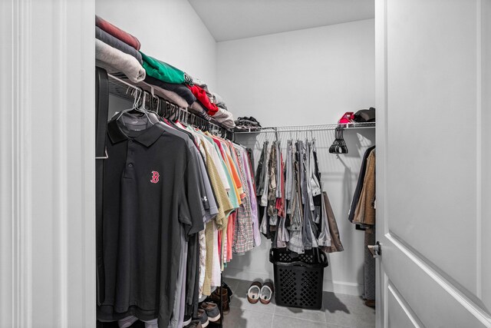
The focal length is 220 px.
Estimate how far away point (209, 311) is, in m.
1.587
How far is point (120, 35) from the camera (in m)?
0.826
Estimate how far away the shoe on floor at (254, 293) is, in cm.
210.4
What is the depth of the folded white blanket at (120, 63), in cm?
80.3
